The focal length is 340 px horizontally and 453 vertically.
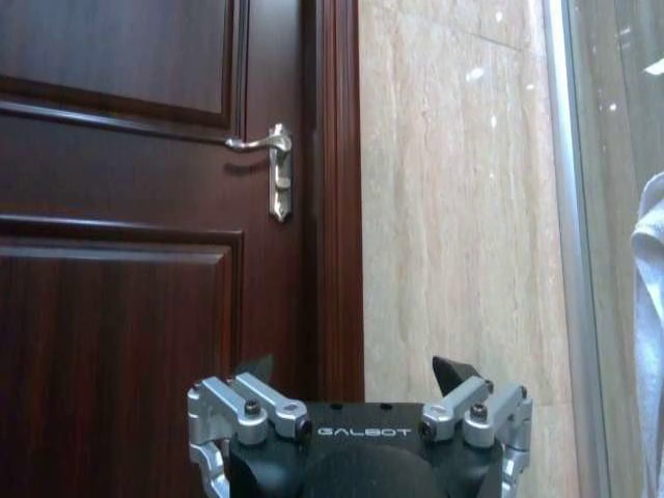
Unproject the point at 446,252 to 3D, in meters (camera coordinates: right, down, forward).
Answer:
(0.206, 0.001, 0.652)

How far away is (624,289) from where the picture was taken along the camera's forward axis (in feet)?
2.673

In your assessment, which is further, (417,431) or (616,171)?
(616,171)

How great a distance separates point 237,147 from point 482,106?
51.8 cm

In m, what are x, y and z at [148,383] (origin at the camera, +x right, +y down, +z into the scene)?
(-0.312, 0.161, 0.545)

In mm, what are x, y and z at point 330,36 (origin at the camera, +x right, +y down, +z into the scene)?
(-17, -290, 605)

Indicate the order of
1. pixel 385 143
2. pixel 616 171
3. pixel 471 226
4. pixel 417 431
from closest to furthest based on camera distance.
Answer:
pixel 417 431, pixel 385 143, pixel 471 226, pixel 616 171

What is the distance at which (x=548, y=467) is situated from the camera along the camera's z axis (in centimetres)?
67.3

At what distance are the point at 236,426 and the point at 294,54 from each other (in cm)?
66.7

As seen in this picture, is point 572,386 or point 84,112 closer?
point 84,112

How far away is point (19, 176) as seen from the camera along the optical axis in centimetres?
51.4

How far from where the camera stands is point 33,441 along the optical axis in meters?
0.488

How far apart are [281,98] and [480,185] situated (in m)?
0.429

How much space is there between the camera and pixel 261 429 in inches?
5.03

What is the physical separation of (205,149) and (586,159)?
81.9 centimetres

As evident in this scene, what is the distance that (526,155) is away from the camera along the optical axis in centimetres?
75.7

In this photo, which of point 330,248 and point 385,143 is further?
point 385,143

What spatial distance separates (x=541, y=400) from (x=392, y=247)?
1.318ft

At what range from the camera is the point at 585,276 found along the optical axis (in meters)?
0.731

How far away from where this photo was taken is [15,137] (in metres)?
0.517

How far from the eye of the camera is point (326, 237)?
568mm

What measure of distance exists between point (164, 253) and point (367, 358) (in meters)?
0.372

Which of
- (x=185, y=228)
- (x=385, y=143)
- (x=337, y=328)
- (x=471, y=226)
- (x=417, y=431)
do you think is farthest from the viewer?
(x=471, y=226)
